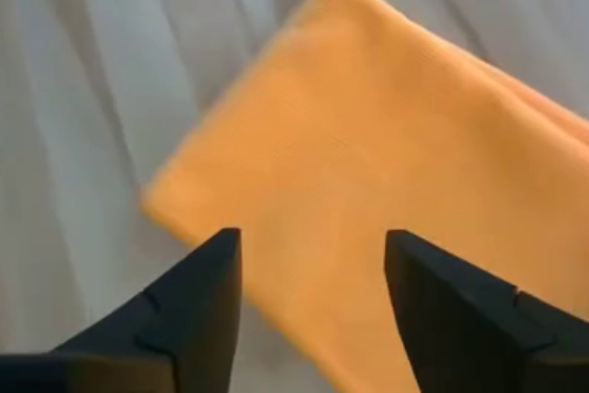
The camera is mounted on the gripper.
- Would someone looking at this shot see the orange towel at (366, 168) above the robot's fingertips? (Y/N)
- Y.
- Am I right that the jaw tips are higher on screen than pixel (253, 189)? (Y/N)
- N.
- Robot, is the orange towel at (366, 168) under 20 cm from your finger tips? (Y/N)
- Y.
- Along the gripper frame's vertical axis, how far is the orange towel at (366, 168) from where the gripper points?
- Down by 2.6 cm.
